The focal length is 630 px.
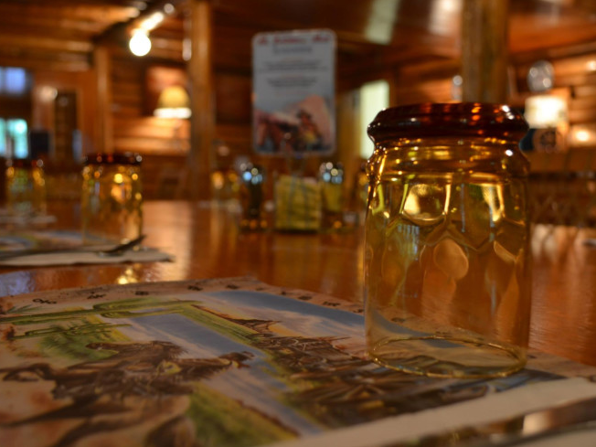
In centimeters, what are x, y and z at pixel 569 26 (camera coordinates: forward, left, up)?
(782, -337, 244)

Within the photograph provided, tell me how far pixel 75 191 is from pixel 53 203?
50.2 inches

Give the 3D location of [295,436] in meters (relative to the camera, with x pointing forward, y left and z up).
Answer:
(0.26, 0.00, -0.09)

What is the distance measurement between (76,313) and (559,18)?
8052 mm

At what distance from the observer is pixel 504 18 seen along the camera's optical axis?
3699 mm

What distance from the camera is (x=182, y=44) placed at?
9540mm

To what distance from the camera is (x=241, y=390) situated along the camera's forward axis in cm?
32

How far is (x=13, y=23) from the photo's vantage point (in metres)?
8.04

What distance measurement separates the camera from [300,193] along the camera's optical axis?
1.40 m

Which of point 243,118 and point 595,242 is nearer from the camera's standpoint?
point 595,242

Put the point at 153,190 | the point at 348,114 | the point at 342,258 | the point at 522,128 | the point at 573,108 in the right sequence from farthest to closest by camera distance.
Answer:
1. the point at 348,114
2. the point at 153,190
3. the point at 573,108
4. the point at 342,258
5. the point at 522,128

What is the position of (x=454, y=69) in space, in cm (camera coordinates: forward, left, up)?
(987, -246, 241)

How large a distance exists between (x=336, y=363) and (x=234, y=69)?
10.6m

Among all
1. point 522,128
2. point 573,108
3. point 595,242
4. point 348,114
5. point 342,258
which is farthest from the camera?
point 348,114

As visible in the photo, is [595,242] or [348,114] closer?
[595,242]

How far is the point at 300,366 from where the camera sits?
36 cm

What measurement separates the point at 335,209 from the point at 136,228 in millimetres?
505

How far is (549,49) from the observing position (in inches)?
347

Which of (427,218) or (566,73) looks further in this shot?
(566,73)

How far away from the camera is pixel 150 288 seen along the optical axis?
24.1 inches

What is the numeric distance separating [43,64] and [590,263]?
10.2 metres

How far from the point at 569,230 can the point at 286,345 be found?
1.38 meters

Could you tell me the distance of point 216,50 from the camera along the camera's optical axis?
33.0 ft
